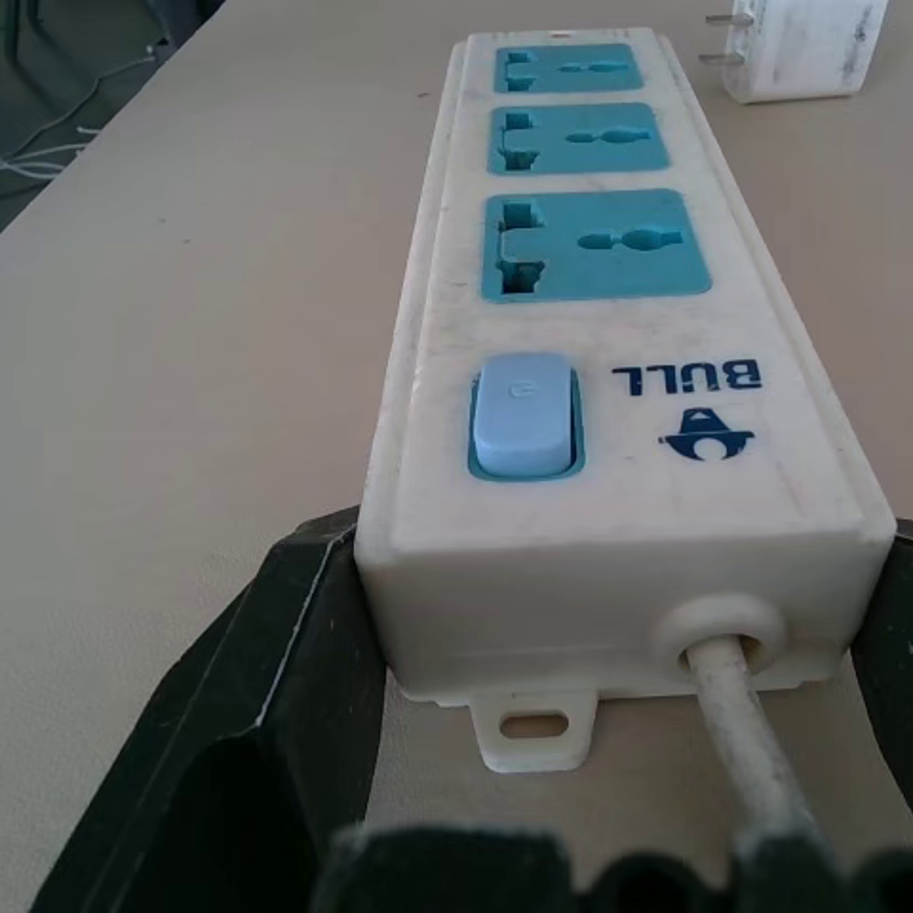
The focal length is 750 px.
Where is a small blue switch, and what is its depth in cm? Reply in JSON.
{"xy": [525, 407], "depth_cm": 8.3}
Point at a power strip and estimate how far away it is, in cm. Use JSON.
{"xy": [619, 476], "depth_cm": 8.1}
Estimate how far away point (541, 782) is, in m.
0.098
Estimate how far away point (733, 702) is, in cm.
7.6
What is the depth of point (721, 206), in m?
0.123
